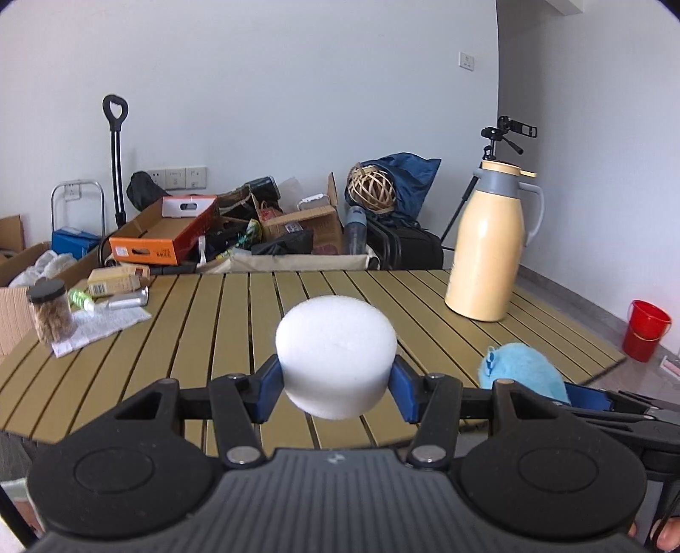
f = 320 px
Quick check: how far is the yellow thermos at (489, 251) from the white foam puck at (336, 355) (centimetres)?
About 52.3 cm, straight-line.
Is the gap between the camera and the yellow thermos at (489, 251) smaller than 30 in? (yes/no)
Yes
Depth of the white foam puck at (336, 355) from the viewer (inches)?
Its depth is about 5.1 in.
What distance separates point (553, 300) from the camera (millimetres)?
About 2092 mm from the camera.
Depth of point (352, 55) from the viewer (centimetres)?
Somewhere near 111.3 cm.
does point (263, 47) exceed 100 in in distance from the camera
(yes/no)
No
